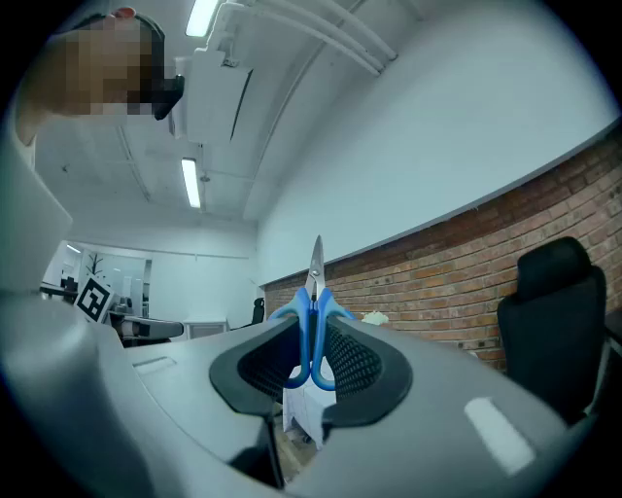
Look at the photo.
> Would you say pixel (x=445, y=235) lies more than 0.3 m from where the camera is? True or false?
true
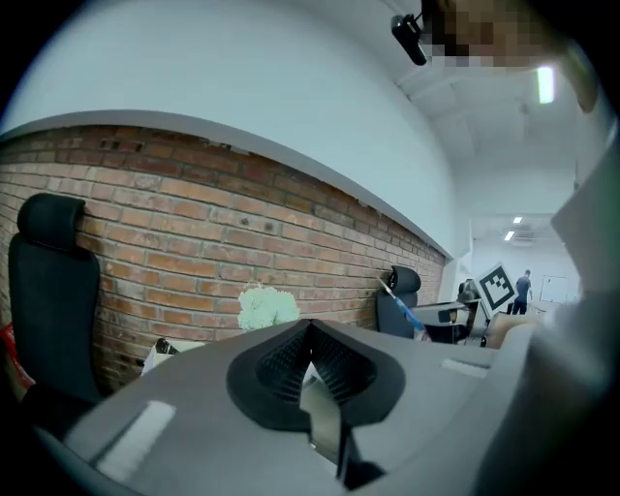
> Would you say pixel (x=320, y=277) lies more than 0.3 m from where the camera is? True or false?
true
